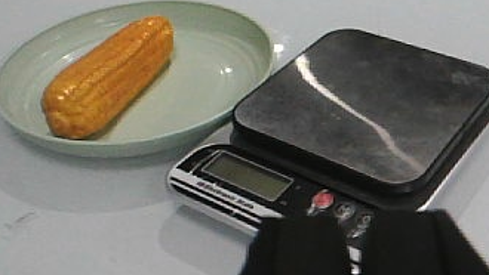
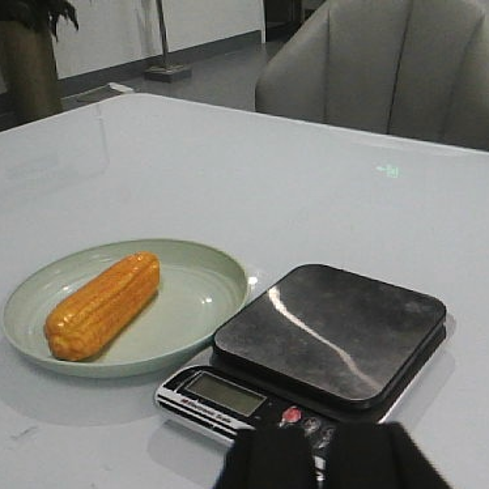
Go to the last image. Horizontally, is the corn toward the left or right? Left.
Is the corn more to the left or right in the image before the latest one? Left.
